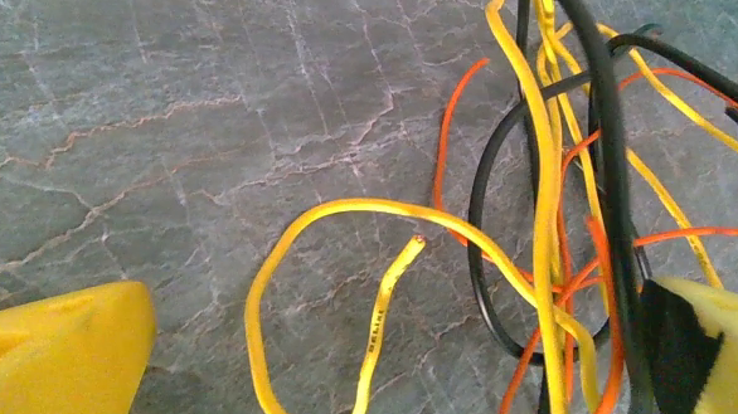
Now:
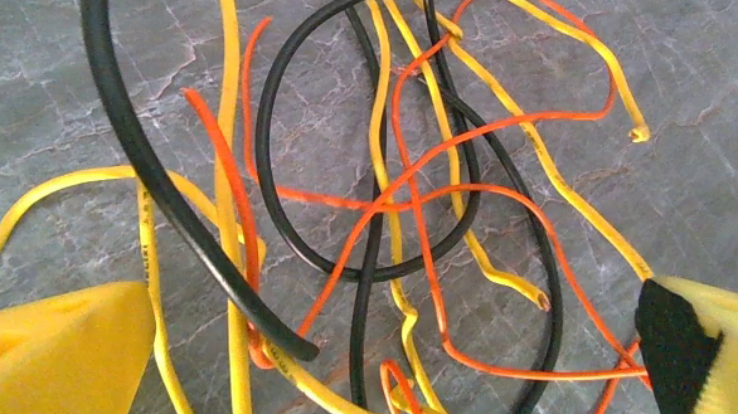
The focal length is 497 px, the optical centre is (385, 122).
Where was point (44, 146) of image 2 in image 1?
[256, 179]
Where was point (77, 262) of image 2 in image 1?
[278, 307]
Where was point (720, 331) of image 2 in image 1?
on the gripper
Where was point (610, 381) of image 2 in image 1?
out of view
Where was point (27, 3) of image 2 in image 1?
[250, 22]
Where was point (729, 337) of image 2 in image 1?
on the gripper
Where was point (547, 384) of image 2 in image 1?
out of view
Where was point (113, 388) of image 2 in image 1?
on the gripper
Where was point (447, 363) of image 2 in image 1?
out of view
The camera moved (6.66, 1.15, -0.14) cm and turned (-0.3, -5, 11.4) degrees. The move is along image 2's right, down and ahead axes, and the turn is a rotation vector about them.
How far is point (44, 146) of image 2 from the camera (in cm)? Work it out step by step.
In image 1: (256, 179)
Lens distortion: small
Without the rotation = (256, 179) rotated by (0.3, 5, -11.4) degrees = (314, 195)
Disparity in x = 314 − 44 = 270 px
Pixels from centre = 314 − 385 = -71 px
Depth = (focal length × move right − pixels from centre × move ahead) ÷ disparity = (497 × 6.66 − (-71) × (-0.14)) ÷ 270 = (3310.02 − 9.94) ÷ 270 = 3300.08 ÷ 270 = 12.2 cm
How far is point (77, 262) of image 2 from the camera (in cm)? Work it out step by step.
In image 1: (278, 307)
Lens distortion: small
Without the rotation = (278, 307) rotated by (0.3, 5, -11.4) degrees = (360, 315)
Disparity in x = 360 − 77 = 283 px
Pixels from centre = 360 − 385 = -25 px
Depth = (focal length × move right − pixels from centre × move ahead) ÷ disparity = (497 × 6.66 − (-25) × (-0.14)) ÷ 283 = (3310.02 − 3.5) ÷ 283 = 3306.52 ÷ 283 = 11.7 cm
